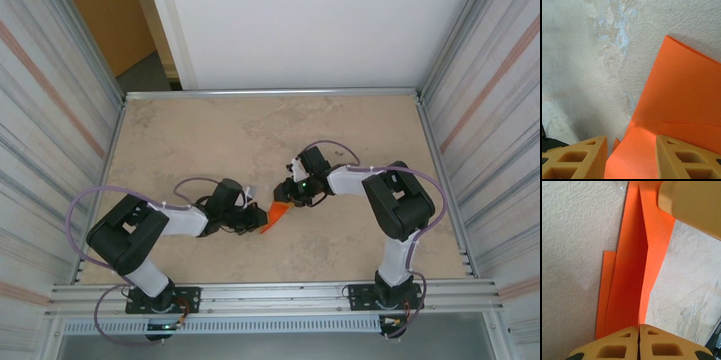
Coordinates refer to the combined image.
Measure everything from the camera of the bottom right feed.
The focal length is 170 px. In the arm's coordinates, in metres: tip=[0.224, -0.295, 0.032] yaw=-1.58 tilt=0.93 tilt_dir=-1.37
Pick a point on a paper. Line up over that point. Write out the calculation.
Paper: pixel (634, 275)
Going straight down, the gripper lands at: (619, 322)
Gap right in the image ≈ 0.013 m
Gap up in the image ≈ 0.026 m
Image right, in the arm's axes = (cos(yaw), sin(yaw)) = (cos(-1.58), sin(-1.58)) = (-0.009, -1.000)
Image up, in the arm's axes = (-sin(yaw), cos(yaw)) = (1.000, -0.009)
Move = gap right × image right + gap up × image up = 0.013 × (-0.009, -1.000) + 0.026 × (1.000, -0.009) = (0.026, -0.013) m
New position = tip + move = (0.224, -0.295) + (0.026, -0.013) = (0.250, -0.308) m
Distance to move = √(0.026² + (-0.013)²) = 0.029 m
Lined up already (within 0.02 m)? 0.029 ≥ 0.02, so no
